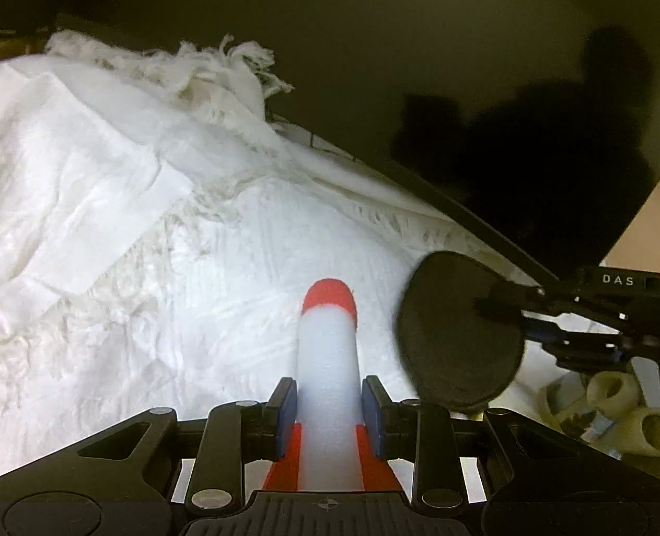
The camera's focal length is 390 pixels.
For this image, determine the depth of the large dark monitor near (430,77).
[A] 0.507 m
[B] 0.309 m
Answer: B
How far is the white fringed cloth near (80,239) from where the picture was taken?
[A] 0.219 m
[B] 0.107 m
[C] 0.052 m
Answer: A
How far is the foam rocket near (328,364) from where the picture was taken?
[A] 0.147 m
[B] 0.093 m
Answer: A
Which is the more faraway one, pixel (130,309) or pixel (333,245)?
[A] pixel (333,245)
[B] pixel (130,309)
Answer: A
